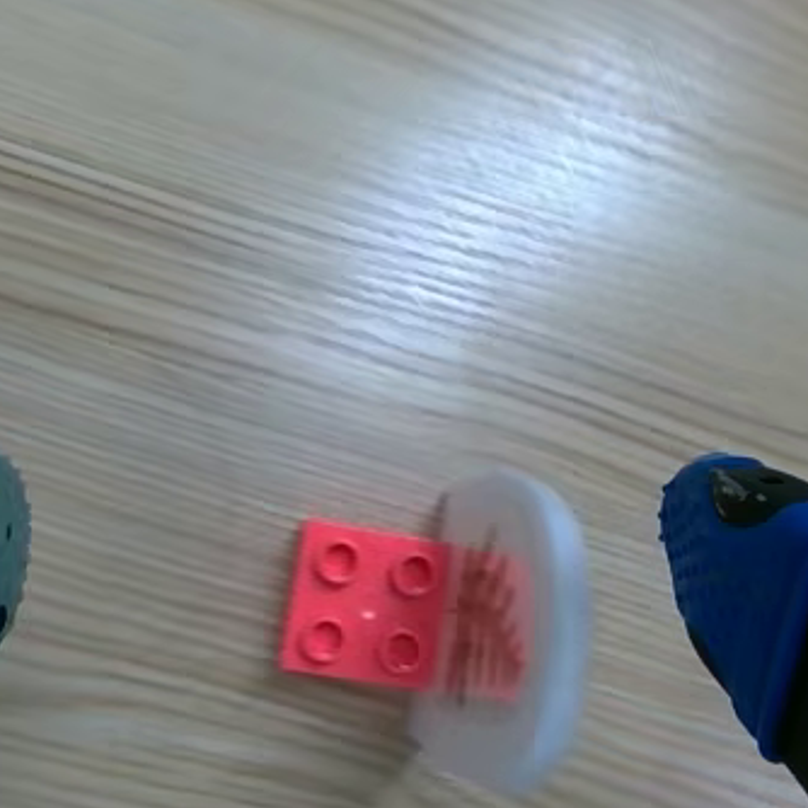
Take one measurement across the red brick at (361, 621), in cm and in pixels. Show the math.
True size ≈ 3.4 cm
Edges: (353, 684), (375, 530)
Size in pixels = √((375 - 353)² + (684 - 530)²) = 156 px
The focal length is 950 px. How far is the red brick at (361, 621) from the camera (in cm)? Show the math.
Distance from the camera = focal length · true size / size in pixels = 950 · 3.4 / 156 = 20.7 cm
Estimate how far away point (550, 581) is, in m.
0.146
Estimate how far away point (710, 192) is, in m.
0.261
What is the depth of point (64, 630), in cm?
21.4
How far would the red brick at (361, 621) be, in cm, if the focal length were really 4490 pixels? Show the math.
Distance from the camera = focal length · true size / size in pixels = 4490 · 3.4 / 156 = 97.9 cm
